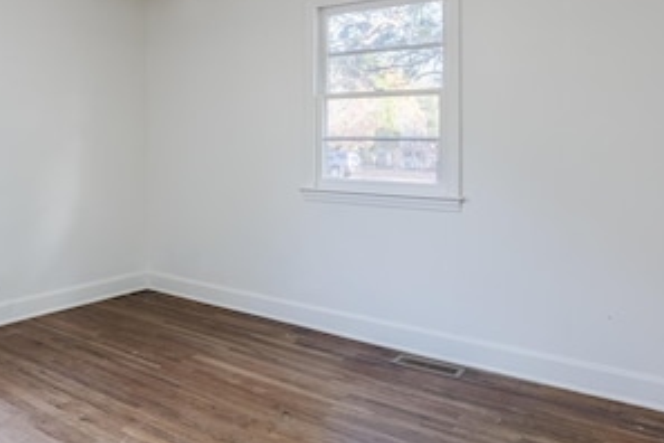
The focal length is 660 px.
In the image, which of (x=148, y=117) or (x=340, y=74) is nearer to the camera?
(x=340, y=74)

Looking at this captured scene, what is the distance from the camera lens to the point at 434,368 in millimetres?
4114

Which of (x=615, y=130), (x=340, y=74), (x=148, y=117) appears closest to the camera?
(x=615, y=130)

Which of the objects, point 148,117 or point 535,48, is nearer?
point 535,48

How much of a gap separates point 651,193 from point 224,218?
2.72m

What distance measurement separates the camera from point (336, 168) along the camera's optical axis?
4573 mm

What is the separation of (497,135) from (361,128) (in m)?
0.87

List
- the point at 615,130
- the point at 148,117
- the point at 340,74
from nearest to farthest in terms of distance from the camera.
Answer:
the point at 615,130 < the point at 340,74 < the point at 148,117

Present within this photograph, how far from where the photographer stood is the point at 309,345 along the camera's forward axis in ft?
14.3

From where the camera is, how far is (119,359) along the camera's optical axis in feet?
12.6

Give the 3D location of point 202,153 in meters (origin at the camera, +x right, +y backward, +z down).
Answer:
(-1.02, -5.08, -0.53)

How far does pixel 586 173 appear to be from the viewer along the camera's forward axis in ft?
12.4

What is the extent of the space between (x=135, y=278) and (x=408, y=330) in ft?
7.59

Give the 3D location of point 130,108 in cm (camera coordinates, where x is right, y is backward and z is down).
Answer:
(-166, -520, -93)

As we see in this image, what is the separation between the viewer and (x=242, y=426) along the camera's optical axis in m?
3.16

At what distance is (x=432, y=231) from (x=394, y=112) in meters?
0.77

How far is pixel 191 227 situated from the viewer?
522 cm

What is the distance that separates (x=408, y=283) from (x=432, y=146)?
854 mm

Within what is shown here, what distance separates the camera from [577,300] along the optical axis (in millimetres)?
3881

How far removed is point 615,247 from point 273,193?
2.09 meters

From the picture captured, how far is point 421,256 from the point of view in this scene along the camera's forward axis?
169 inches

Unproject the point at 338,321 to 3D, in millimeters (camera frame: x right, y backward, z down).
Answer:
(11, -4600, 646)
